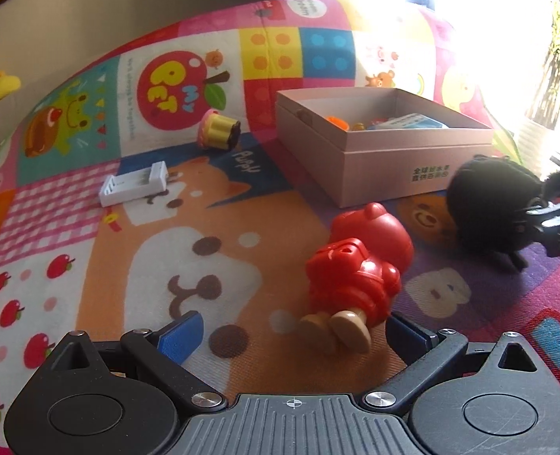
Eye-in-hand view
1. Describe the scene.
A table covered with a colourful, patterned cloth holds several scattered items, including a shiny red object near the middle and a small white case on the left. An open box with things inside stands towards the back, and a dark object is at the right edge. Black gripper parts are visible along the bottom.
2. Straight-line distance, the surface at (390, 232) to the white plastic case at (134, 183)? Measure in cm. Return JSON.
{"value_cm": 27.1}
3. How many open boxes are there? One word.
One
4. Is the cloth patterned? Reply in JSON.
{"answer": "yes"}
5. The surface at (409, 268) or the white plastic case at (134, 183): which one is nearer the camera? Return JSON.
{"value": "surface at (409, 268)"}
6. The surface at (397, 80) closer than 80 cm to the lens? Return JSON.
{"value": true}
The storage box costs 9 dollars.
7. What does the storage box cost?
The storage box costs 9 dollars.
